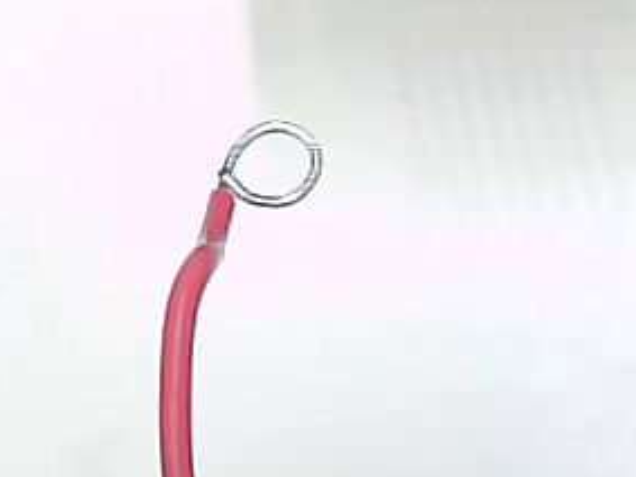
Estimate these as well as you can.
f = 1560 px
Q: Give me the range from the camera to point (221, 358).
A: 0.294 m
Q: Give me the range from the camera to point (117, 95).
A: 0.323 m
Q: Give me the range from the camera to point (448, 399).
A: 0.286 m
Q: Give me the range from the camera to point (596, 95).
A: 0.311 m
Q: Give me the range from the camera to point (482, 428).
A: 0.283 m
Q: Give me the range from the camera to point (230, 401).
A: 0.290 m
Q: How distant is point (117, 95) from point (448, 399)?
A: 0.096 m
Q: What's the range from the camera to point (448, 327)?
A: 0.293 m
